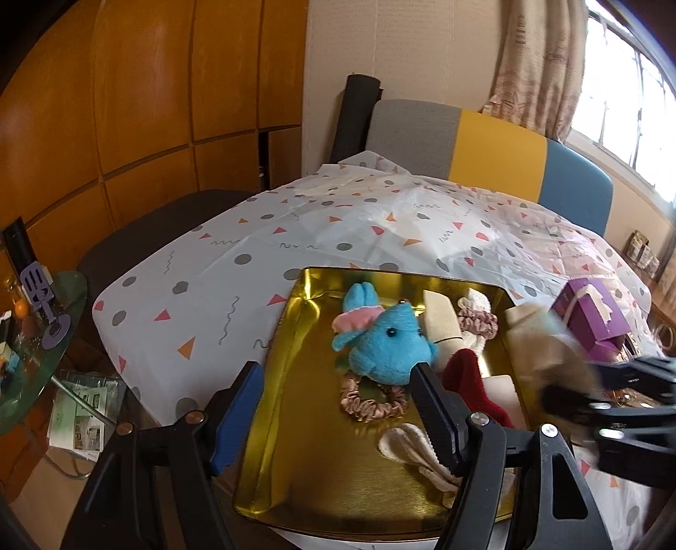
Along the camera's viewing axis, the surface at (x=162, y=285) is 35.9 centimetres out.
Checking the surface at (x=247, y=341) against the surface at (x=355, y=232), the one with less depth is the surface at (x=247, y=341).
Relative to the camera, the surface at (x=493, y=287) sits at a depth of 30.5 centimetres.
